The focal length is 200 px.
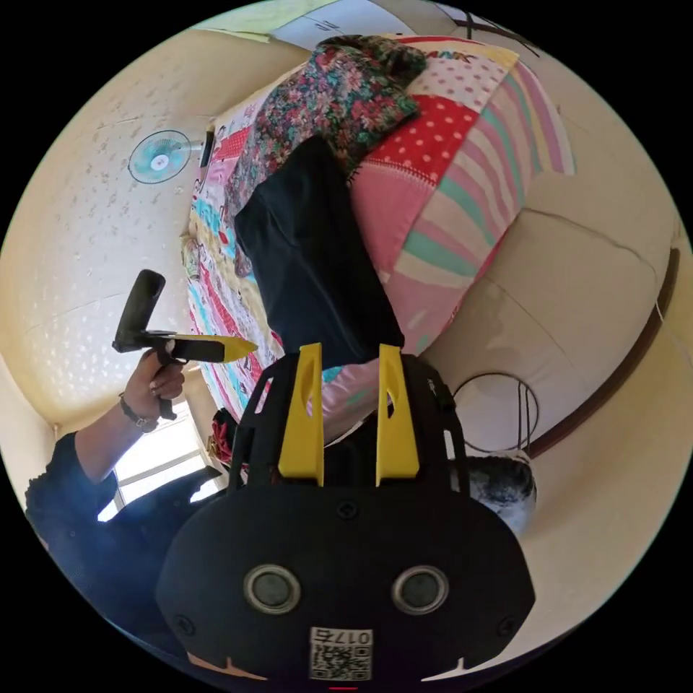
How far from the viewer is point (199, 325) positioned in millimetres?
1060
